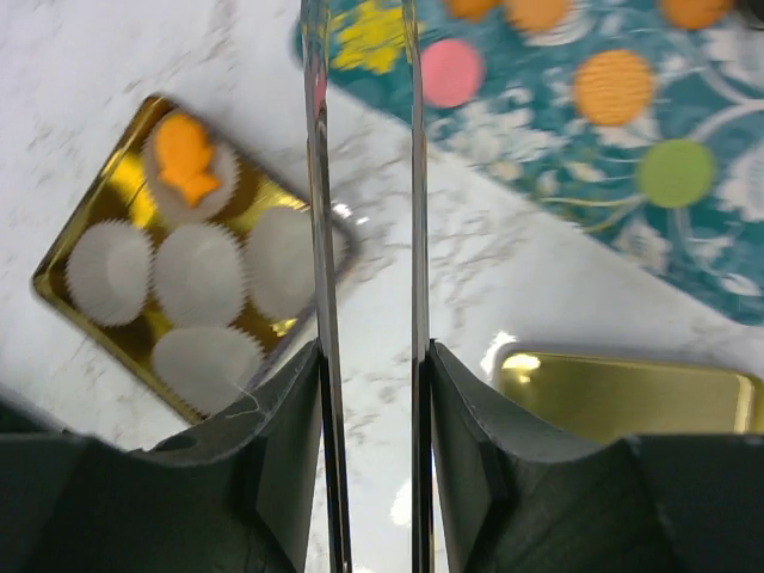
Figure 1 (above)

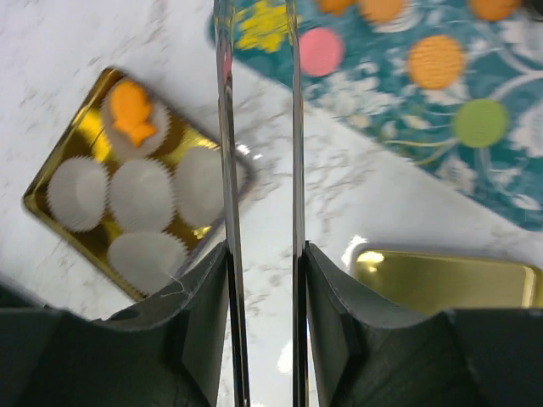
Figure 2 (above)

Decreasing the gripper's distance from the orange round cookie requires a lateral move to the right.
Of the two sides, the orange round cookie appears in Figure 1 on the right.
